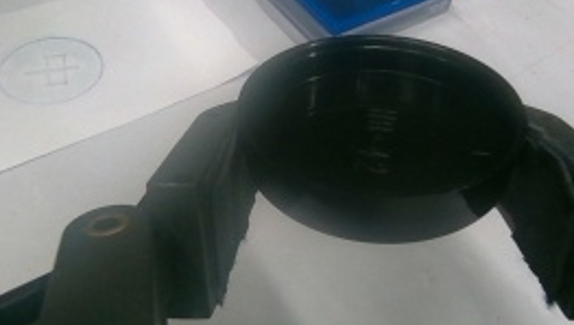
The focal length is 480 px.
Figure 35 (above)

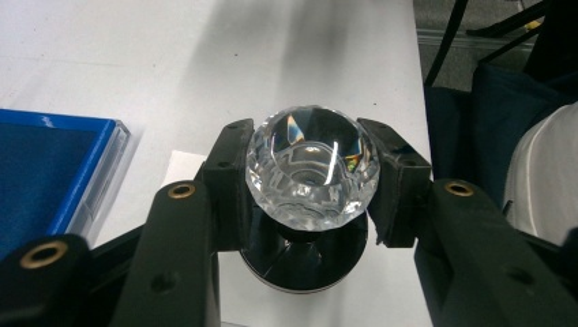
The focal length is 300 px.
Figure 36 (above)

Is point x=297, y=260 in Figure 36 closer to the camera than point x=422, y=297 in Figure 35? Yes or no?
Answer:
Yes.
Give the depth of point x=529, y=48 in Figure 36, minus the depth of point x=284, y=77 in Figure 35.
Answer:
109.9 centimeters.
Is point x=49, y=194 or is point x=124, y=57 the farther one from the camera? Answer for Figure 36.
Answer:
Point x=124, y=57.
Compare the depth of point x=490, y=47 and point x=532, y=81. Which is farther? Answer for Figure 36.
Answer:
Point x=490, y=47.
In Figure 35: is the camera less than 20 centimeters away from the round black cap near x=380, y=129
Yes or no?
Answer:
Yes.
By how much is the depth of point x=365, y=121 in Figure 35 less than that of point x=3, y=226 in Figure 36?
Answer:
4.6 centimeters.
